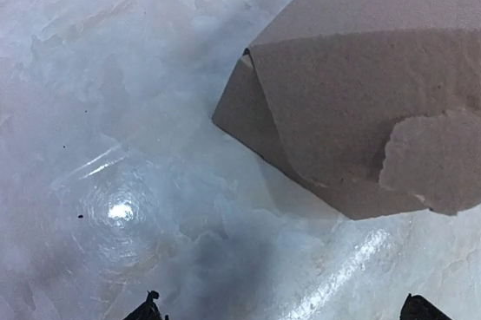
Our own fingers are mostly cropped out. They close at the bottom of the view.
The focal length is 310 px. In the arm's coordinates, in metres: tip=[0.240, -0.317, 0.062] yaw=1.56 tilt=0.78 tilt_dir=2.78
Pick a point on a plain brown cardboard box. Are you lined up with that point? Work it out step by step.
Plain brown cardboard box: at (386, 91)
Going straight down, the gripper lands at: (245, 294)
Gap right in the image ≈ 0.015 m
Gap up in the image ≈ 0.062 m
Image right, in the arm's axes = (cos(yaw), sin(yaw)) = (cos(1.56), sin(1.56)) = (0.011, 1.000)
Image up, in the arm's axes = (-sin(yaw), cos(yaw)) = (-1.000, 0.011)
Move = gap right * image right + gap up * image up = 0.015 * (0.011, 1.000) + 0.062 * (-1.000, 0.011) = (-0.062, 0.016) m
New position = tip + move = (0.240, -0.317) + (-0.062, 0.016) = (0.178, -0.301) m
Length of the move = sqrt((-0.062)^2 + 0.016^2) = 0.064 m
Lined up (within 0.02 m)? 0.064 >= 0.02, so no
